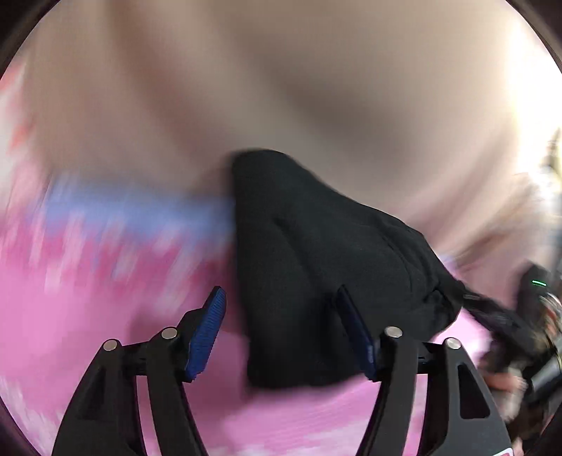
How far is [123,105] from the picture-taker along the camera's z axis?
214 millimetres

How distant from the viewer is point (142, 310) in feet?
0.66

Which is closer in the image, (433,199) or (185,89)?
(185,89)

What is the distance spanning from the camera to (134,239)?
0.27 meters

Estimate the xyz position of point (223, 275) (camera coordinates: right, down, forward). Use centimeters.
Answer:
(-7.9, 5.5, 28.6)

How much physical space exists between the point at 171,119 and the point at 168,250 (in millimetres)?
192

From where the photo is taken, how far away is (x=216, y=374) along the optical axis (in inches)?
7.08

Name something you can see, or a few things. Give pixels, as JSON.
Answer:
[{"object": "black pants", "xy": [316, 266]}]

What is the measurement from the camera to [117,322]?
0.577ft

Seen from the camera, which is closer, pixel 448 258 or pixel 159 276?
pixel 159 276

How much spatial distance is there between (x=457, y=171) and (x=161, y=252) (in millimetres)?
619

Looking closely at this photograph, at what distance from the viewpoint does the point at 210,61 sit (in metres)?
0.19

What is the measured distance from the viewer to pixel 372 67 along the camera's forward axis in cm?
20.1

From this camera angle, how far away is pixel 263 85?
0.22m

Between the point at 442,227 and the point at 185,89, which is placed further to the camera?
the point at 442,227

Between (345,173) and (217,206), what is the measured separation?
0.25 metres

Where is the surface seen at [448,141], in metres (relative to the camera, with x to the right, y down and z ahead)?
(0.332, -0.187, 0.304)

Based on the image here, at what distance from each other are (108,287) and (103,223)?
0.13 metres
